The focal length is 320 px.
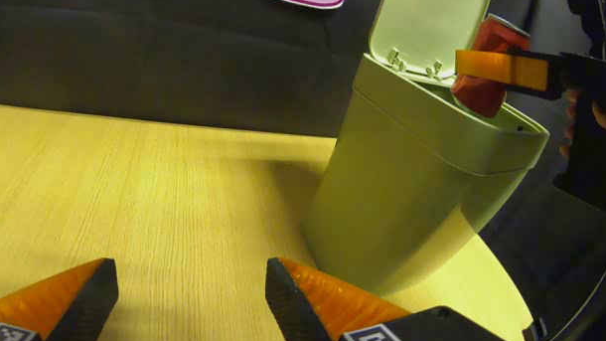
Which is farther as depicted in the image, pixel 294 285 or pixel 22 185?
pixel 22 185

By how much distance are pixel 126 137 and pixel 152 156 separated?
78 mm

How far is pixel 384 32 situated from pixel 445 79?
0.145 m

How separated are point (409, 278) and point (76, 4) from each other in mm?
666

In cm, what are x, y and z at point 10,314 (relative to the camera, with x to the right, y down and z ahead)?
(-9.4, 6.7, 6.7)

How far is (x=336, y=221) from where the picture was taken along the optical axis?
400 mm

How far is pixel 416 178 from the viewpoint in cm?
27.0

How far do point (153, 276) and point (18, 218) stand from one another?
0.679ft

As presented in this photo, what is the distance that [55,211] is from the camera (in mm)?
332

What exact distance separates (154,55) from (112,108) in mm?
158

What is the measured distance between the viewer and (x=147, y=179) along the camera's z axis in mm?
457

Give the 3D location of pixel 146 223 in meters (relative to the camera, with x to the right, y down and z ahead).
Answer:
(-0.204, 0.087, 0.389)

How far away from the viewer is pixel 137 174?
45.6 cm

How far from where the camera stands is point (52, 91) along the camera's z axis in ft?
1.440

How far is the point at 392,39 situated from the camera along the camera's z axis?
1.151 ft

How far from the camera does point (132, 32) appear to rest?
40.9 centimetres

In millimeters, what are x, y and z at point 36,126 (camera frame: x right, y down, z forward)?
(-494, -81, 438)

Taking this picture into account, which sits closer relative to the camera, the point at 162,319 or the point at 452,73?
the point at 162,319

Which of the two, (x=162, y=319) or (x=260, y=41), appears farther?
(x=260, y=41)

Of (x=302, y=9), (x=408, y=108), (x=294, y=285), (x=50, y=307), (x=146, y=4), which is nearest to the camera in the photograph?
(x=50, y=307)

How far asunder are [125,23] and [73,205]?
1.102 feet

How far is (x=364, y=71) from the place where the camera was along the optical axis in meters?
0.337

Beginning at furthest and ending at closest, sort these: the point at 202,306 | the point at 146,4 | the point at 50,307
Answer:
1. the point at 146,4
2. the point at 202,306
3. the point at 50,307
